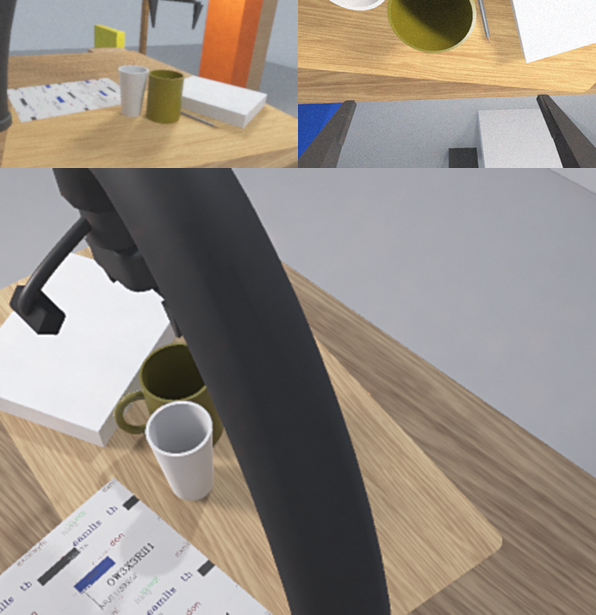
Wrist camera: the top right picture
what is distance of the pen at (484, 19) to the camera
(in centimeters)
around 29.0 cm

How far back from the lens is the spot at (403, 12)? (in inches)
around 8.7 in

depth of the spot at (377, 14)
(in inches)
around 11.5 in

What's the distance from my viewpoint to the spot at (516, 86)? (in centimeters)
around 41.0 cm

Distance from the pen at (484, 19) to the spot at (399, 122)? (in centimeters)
around 185.3 cm

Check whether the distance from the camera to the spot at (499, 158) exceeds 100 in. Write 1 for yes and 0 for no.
0

